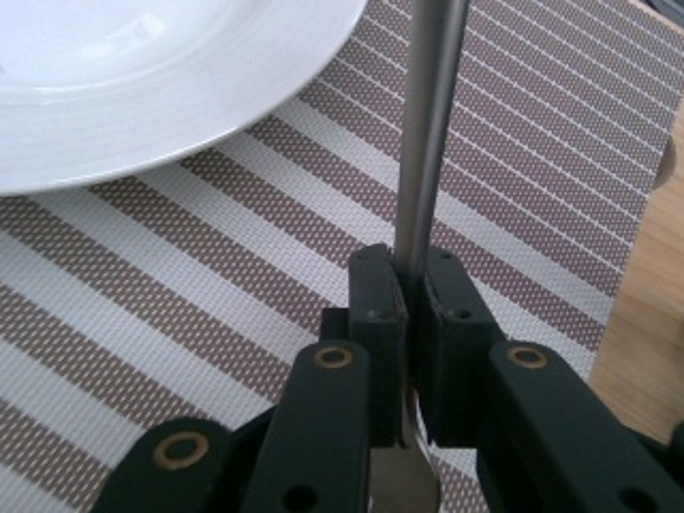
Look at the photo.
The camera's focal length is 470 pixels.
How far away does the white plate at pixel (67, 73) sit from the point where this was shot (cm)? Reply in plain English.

The white plate at pixel (67, 73) sits about 14.5 centimetres away.

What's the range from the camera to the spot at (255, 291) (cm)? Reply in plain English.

Somewhere near 14.0 centimetres.

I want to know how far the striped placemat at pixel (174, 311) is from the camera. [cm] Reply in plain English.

Its depth is about 13.5 centimetres.

